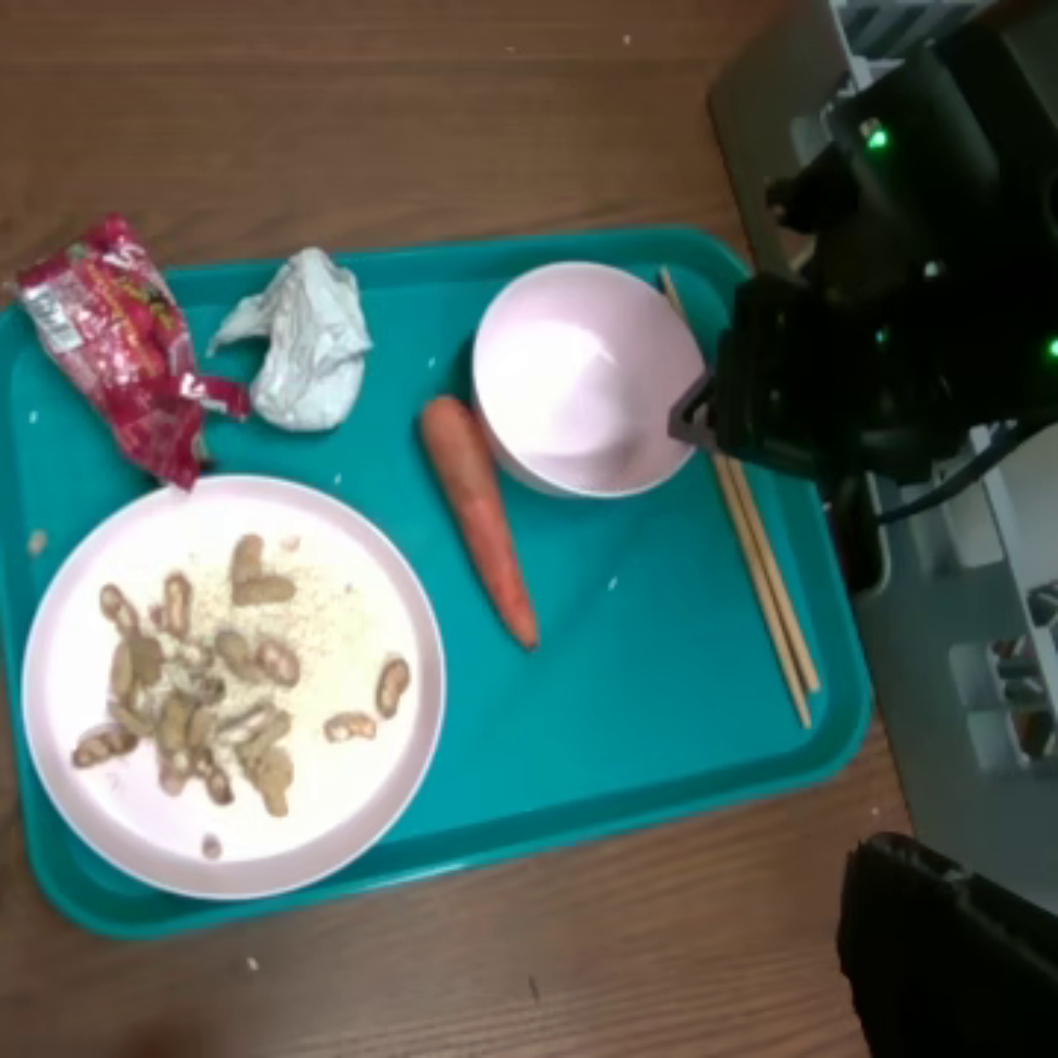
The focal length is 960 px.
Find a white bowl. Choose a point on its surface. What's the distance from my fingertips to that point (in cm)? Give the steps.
Where the fingertips would meet: pixel (383, 869), depth: about 9.5 cm
White bowl: pixel (586, 354), depth: about 49.4 cm
Ahead = object depth - fingertip depth = 49.4 - 9.5 = 39.9 cm
Right of the fingertips: about 10.1 cm
Down from the fingertips: about -12.6 cm
Distance = sqrt(ahead^2 + right^2 + down^2) = sqrt(39.9^2 + 10.1^2 + (-12.6)^2) = 43.0 cm
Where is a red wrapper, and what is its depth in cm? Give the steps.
Pixel: (89, 292)
Opposite edges: (63, 253), (204, 455)
Apparent size = sqrt((204 - 63)^2 + (455 - 253)^2) = 246 px
Actual size: about 11.3 cm
Distance = focal length * actual size / apparent size = 960 * 11.3 / 246 = 44.1 cm
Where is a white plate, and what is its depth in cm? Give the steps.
Pixel: (174, 530)
Opposite edges: (233, 477), (233, 897)
Apparent size = 897 - 477 = 420 px
Actual size: about 18.8 cm
Distance = focal length * actual size / apparent size = 960 * 18.8 / 420 = 43.0 cm
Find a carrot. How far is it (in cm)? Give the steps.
Pixel: (451, 424)
Opposite edges: (438, 397), (532, 647)
Apparent size = sqrt((532 - 438)^2 + (647 - 397)^2) = 267 px
Actual size: about 12.9 cm
Distance = focal length * actual size / apparent size = 960 * 12.9 / 267 = 46.4 cm
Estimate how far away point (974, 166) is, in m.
0.28
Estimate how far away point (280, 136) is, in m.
0.51
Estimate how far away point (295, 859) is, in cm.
42.5
